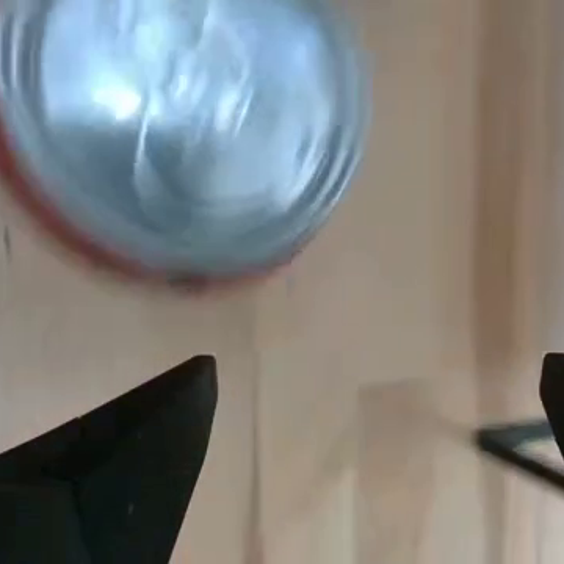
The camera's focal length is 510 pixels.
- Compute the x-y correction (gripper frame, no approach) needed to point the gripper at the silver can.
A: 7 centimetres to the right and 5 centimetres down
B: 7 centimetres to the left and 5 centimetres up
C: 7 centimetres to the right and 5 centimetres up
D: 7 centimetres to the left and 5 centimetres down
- B
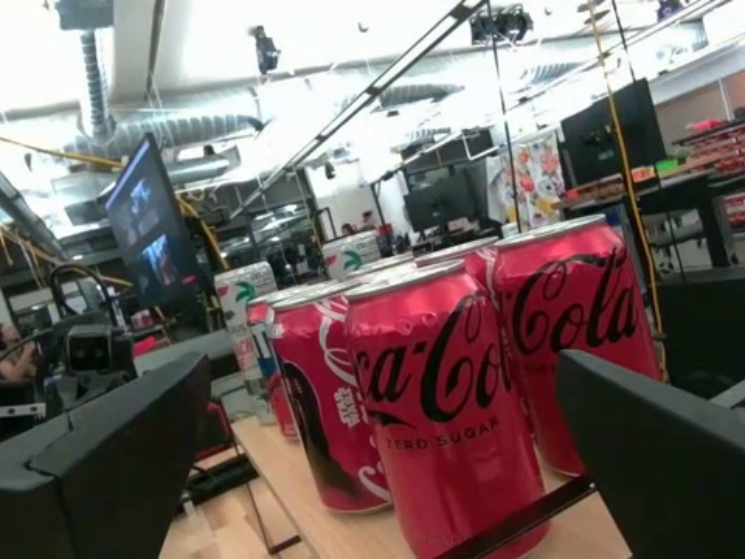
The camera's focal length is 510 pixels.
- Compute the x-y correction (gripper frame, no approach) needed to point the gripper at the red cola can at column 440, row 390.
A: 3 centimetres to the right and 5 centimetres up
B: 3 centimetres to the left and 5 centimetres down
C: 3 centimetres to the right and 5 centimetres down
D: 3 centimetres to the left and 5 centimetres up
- C
